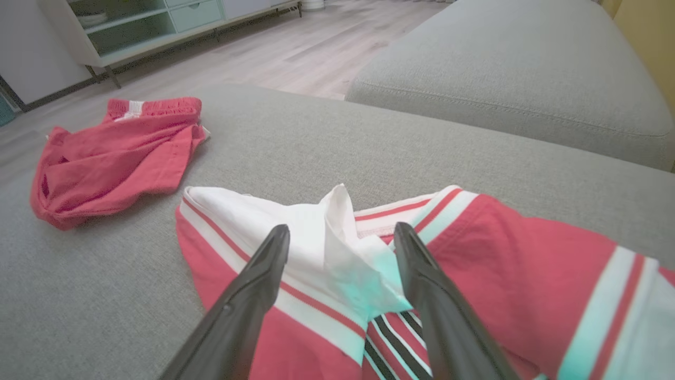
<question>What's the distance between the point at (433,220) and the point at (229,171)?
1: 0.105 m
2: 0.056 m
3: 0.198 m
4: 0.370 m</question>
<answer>3</answer>
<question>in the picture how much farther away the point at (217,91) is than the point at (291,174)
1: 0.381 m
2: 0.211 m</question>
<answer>2</answer>
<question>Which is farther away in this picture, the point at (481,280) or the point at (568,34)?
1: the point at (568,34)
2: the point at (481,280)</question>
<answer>1</answer>
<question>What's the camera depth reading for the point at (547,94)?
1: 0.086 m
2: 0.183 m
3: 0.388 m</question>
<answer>3</answer>
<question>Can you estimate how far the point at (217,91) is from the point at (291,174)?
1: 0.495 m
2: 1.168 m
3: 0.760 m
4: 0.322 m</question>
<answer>4</answer>
